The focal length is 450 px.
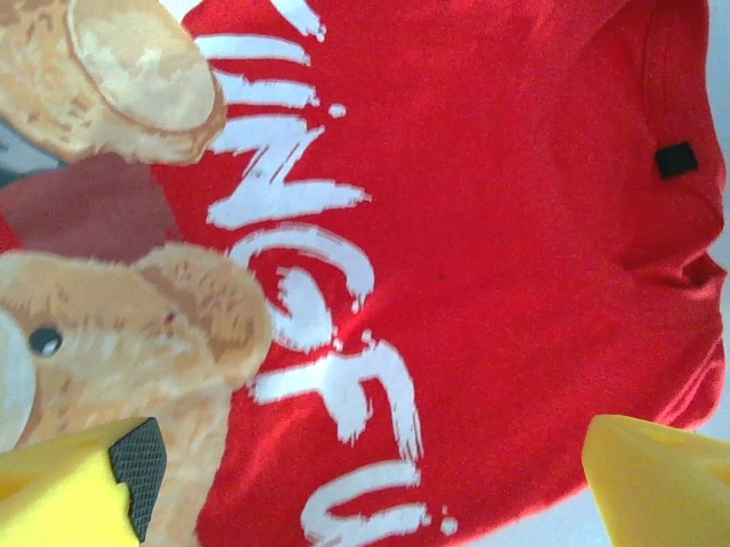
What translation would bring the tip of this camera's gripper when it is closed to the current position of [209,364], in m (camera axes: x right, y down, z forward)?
(-0.049, -0.007, 0.043)

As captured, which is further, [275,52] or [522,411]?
[522,411]

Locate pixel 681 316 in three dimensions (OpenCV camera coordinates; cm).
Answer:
(15.4, 2.1, 21.7)

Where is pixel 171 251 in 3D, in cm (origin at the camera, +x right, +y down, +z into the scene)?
(-6.0, -0.7, 13.8)

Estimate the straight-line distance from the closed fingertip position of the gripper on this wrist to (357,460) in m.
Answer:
0.080

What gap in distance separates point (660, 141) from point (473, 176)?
0.374 ft

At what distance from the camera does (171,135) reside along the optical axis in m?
0.140

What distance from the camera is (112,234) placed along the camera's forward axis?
0.132 metres

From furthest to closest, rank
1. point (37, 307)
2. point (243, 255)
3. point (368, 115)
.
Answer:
point (368, 115) → point (243, 255) → point (37, 307)

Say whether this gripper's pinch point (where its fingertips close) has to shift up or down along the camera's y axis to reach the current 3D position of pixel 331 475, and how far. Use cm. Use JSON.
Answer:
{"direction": "down", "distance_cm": 3.9}

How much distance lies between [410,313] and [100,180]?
115 millimetres

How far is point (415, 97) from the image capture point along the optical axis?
0.177 meters

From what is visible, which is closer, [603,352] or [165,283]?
[165,283]

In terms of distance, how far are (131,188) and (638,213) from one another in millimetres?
224

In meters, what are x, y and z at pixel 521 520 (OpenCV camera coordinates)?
(0.066, 0.105, 0.189)

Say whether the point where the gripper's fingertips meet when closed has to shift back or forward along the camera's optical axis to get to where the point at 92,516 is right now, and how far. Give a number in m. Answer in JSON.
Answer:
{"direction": "back", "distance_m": 0.021}

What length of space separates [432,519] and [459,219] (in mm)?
120

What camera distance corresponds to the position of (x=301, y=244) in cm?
15.7

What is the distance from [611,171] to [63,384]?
239 millimetres

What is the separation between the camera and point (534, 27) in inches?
7.60

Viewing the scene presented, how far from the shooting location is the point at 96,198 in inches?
5.14

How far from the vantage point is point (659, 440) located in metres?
0.077

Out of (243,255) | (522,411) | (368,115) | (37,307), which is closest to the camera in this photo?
(37,307)

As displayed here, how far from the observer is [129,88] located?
134 mm

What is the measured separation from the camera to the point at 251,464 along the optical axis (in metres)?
0.148

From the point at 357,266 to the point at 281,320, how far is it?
35 mm

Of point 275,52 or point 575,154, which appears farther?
point 575,154
